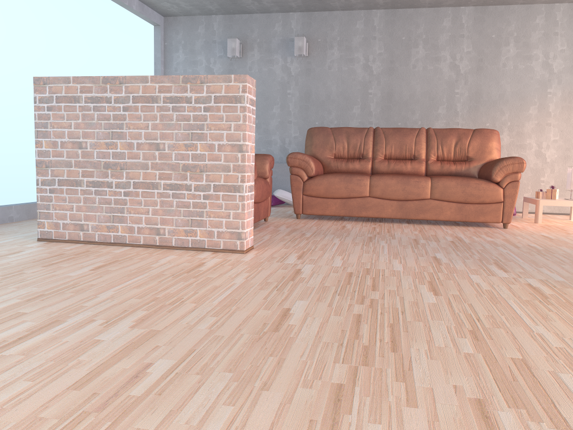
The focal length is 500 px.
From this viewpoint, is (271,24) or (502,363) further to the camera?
(271,24)

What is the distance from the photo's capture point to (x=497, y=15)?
5.93m

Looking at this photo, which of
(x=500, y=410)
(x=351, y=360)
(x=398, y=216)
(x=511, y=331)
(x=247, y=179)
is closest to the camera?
(x=500, y=410)

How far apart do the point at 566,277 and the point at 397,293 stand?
3.39ft

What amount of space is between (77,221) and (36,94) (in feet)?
2.79

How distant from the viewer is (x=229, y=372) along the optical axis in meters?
1.31

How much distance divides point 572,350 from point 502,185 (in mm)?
3194

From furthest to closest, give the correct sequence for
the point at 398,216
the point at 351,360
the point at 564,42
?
the point at 564,42
the point at 398,216
the point at 351,360

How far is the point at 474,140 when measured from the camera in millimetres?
5160

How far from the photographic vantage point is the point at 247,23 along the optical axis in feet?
21.4

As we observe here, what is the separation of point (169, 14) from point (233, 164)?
179 inches

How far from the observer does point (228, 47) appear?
253 inches

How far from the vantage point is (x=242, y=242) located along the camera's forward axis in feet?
9.83

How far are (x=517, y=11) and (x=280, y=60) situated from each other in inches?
115

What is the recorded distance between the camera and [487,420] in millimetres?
1098

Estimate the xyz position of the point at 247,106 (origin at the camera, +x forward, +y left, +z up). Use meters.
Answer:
(2.92, 0.23, 0.64)

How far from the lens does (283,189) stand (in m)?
6.46

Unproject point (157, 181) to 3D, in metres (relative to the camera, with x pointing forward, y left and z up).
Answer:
(3.06, 0.80, 0.21)

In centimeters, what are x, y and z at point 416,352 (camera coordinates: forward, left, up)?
(148, -39, -41)

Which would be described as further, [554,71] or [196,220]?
[554,71]

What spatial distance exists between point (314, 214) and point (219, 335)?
10.8ft

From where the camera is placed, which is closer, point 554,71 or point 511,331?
point 511,331

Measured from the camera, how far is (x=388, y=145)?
5.31m
